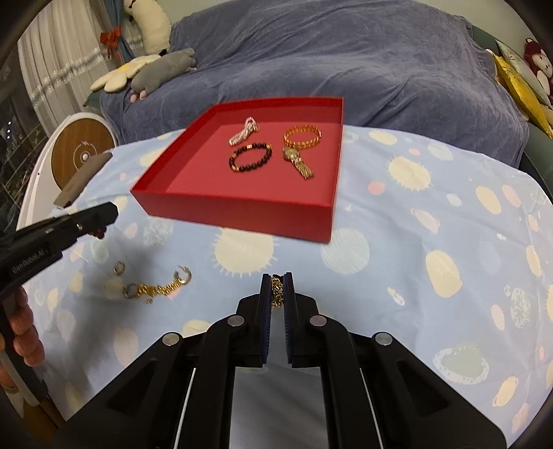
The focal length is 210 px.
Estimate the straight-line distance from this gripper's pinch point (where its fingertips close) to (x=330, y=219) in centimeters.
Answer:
6.5

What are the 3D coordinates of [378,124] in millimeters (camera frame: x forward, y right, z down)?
(623, 354, -350)

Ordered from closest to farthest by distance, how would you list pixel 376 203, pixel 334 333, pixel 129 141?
pixel 334 333 → pixel 376 203 → pixel 129 141

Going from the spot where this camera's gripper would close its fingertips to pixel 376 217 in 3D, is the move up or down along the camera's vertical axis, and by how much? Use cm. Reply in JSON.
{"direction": "up", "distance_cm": 4.4}

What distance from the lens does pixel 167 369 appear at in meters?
0.048

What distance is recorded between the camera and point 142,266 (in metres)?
0.204

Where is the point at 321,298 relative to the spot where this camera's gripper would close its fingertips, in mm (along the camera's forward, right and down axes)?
(33, 35, 24)

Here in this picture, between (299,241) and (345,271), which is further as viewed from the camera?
(299,241)

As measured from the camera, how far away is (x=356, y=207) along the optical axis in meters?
0.213

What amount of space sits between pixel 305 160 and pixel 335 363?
25.1cm

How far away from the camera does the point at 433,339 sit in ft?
0.389

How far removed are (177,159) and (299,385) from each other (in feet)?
1.062

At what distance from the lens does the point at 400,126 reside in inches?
23.44

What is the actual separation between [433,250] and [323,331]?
6.49 inches

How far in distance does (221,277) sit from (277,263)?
5.3 cm

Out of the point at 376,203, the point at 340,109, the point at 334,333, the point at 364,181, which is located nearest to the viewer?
the point at 334,333

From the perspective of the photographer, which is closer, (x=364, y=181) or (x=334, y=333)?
(x=334, y=333)

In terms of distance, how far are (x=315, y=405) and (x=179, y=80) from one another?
1.284 meters

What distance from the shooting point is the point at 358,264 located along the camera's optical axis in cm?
17.5

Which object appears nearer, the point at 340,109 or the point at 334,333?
the point at 334,333

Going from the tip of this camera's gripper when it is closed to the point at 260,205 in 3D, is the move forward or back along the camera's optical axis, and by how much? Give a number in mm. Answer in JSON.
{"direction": "forward", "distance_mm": 43}

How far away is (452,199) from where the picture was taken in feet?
0.648

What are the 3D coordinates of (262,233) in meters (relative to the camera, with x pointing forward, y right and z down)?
(0.207, -0.014, 0.009)

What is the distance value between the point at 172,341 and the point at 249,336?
2.9 centimetres

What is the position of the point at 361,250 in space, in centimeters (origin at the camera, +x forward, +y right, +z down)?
(18.3, 7.7, 2.4)

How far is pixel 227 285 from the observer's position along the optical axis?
180 mm

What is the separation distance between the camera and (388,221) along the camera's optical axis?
194 millimetres
